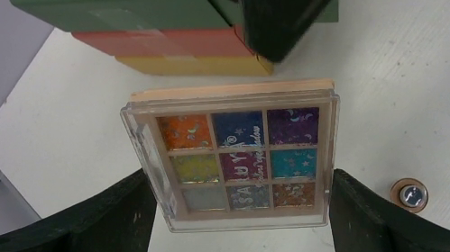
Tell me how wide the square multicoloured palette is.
7.4 cm.
